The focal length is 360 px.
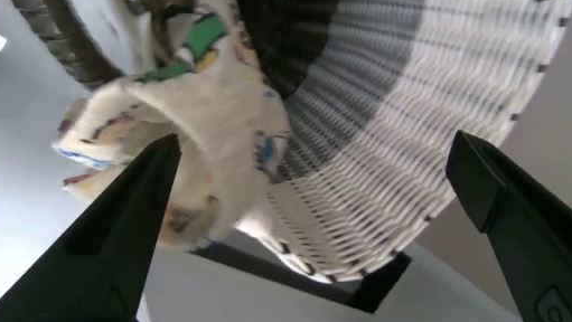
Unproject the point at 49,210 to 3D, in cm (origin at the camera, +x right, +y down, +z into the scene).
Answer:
(-39.9, 8.4, 60.5)

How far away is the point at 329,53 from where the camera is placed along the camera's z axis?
20.79 inches

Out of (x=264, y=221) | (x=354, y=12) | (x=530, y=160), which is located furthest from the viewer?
(x=530, y=160)

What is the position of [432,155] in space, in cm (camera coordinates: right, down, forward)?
(15.0, -0.5, 36.7)

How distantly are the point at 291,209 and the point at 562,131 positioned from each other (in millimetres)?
722

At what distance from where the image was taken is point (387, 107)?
0.429m

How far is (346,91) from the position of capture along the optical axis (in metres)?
0.485

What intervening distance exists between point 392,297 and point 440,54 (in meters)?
0.852

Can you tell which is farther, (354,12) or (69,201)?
(69,201)

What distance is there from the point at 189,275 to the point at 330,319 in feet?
1.345

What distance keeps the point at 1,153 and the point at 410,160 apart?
0.582m

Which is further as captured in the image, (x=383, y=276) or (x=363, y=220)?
(x=383, y=276)

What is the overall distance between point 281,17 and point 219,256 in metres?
0.479

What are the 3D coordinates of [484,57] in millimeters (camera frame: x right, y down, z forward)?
(195, -102, 349)

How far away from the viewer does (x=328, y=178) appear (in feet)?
1.400

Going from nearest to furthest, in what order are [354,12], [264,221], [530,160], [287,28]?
[264,221] → [354,12] → [287,28] → [530,160]

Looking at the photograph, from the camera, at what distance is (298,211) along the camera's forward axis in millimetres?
383

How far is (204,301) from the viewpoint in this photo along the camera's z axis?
1.890 ft

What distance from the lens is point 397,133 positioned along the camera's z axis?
1.337ft

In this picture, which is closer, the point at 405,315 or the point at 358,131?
the point at 358,131

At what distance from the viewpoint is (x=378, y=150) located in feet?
1.357

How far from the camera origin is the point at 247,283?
72.7cm

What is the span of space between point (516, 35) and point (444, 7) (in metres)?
0.084
